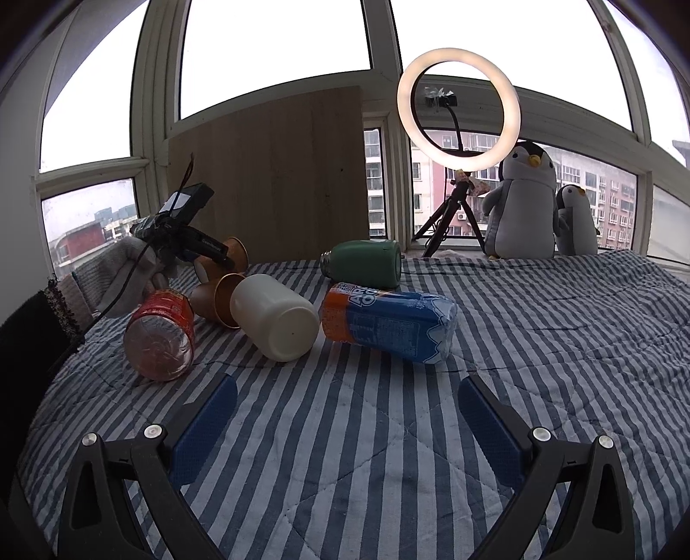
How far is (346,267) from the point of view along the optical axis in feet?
1.348

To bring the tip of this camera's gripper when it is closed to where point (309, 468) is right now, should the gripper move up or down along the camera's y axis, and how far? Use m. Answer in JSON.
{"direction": "down", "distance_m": 0.079}

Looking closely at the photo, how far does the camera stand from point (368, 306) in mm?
249

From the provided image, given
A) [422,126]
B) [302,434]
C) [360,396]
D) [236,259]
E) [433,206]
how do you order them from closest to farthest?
[302,434]
[360,396]
[236,259]
[422,126]
[433,206]

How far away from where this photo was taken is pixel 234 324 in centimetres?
33.4

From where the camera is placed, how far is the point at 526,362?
22.1cm

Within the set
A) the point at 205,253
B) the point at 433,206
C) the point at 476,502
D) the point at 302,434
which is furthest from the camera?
the point at 433,206

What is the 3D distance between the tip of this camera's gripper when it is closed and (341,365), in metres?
0.135

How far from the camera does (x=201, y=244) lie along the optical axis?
32.3 centimetres

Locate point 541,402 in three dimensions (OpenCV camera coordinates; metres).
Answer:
(0.169, 0.090, 0.172)

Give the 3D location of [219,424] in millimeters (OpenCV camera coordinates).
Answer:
(-48, 48, 85)

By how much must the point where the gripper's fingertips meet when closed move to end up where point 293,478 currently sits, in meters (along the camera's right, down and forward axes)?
(-0.036, 0.084, 0.017)

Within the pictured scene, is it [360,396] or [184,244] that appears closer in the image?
[360,396]

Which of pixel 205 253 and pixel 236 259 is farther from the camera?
pixel 236 259

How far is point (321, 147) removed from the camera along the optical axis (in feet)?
1.644

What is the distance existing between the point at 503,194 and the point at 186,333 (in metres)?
0.639

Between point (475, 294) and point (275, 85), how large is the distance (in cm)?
64.8

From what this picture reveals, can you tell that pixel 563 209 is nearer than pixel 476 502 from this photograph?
No

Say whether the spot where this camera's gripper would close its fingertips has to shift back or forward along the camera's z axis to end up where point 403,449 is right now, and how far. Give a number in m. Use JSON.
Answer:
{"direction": "forward", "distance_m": 0.034}

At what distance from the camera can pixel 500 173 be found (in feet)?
1.622

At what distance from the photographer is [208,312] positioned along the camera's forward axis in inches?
12.58

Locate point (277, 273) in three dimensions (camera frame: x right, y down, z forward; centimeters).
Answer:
(-13.6, -4.9, 50.9)

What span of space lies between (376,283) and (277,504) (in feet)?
1.086

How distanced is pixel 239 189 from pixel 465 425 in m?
0.627

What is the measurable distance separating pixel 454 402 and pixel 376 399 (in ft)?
0.218

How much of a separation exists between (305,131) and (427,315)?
493 mm

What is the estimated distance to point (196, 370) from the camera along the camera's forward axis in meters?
0.257
